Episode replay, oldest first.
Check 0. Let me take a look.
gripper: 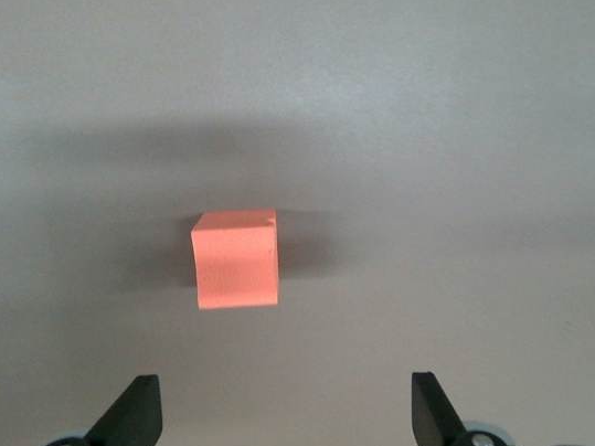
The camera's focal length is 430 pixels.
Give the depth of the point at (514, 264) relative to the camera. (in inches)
15.0
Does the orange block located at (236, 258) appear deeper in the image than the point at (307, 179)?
no
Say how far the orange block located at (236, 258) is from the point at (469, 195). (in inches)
8.2
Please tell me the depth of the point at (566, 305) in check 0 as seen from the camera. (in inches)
15.5
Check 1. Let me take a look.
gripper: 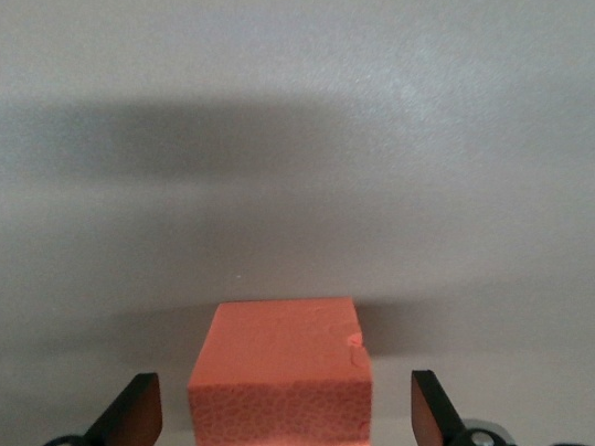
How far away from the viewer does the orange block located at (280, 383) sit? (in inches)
5.2
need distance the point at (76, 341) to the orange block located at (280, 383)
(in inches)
4.3
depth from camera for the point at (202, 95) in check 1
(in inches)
6.6
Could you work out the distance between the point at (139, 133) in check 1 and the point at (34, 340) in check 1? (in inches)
4.1
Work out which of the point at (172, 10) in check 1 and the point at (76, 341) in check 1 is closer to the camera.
point at (172, 10) in check 1
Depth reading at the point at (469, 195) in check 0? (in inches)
14.4
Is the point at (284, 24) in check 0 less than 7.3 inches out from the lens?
no
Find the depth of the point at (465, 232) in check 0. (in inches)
14.7
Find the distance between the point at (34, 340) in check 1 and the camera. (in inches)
7.5
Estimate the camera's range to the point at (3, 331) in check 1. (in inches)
7.5
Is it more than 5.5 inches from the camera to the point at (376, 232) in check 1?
yes
